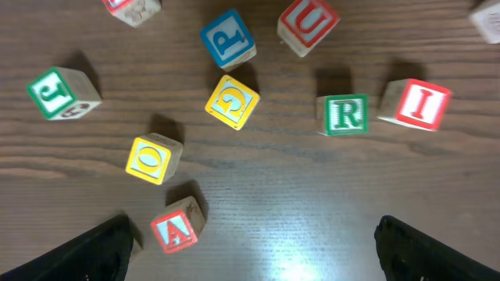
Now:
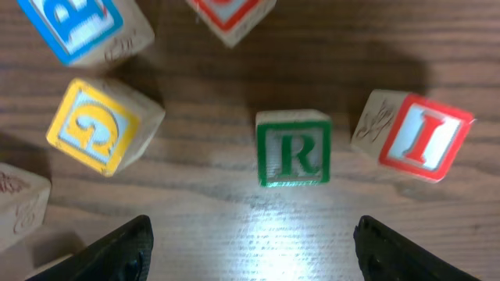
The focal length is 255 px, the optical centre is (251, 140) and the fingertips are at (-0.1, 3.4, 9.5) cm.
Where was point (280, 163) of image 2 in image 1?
[337, 120]
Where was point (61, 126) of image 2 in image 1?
[213, 101]
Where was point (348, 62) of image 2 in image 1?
[373, 64]
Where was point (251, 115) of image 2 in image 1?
[314, 99]
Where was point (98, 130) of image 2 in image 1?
[234, 102]
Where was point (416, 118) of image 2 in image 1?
[416, 92]
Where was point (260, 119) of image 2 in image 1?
[322, 98]
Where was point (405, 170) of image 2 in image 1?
[412, 124]
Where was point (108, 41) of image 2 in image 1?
[244, 53]
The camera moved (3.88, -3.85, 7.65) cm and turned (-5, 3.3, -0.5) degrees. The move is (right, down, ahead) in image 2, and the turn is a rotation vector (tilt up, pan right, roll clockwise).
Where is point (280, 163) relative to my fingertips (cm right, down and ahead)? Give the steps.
Match in image 1: (337, 120)
Lens distortion: small
Without the rotation = (337, 120) rotated by (5, -3.3, 0.5) degrees = (322, 99)
Shift in y = 99 − 163 = -64 px
Pixels from centre = 99 − 140 = -41 px
Depth = (focal length × move down − pixels from centre × move ahead) ÷ shift = (255 × (-3.85) − (-41) × 7.65) ÷ (-64) = (-981.75 − (-313.65)) ÷ (-64) = -668.1 ÷ (-64) = 10.4 cm
Right of the camera = (x − centre x) × depth ÷ focal length = (280 − 251) × 10.4 ÷ 255 = 1.2 cm
Down from the camera = (y − centre y) × depth ÷ focal length = (163 − 140) × 10.4 ÷ 255 = 0.9 cm
Offset = (right, down, depth) − fingertips = (1.2, 0.9, 10.4) − (-0.1, 3.4, 9.5) = (1.3, -2.5, 0.9) cm
Would closing now pinch that exact spot? no
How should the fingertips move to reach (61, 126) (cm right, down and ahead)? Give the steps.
Match in image 1: (213, 101)
Lens distortion: small
Without the rotation = (213, 101) rotated by (5, -3.3, 0.5) degrees = (197, 77)
Shift in x = 197 − 61 = 136 px
Pixels from centre = 197 − 251 = -54 px
Depth = (focal length × move right − pixels from centre × move ahead) ÷ shift = (255 × 3.88 − (-54) × 7.65) ÷ 136 = (989.4 − (-413.1)) ÷ 136 = 1402.5 ÷ 136 = 10.3 cm
Right of the camera = (x − centre x) × depth ÷ focal length = (61 − 251) × 10.3 ÷ 255 = -7.7 cm
Down from the camera = (y − centre y) × depth ÷ focal length = (126 − 140) × 10.3 ÷ 255 = -0.6 cm
Offset = (right, down, depth) − fingertips = (-7.7, -0.6, 10.3) − (-0.1, 3.4, 9.5) = (-7.6, -4.0, 0.8) cm
Would closing now pinch that exact spot? no
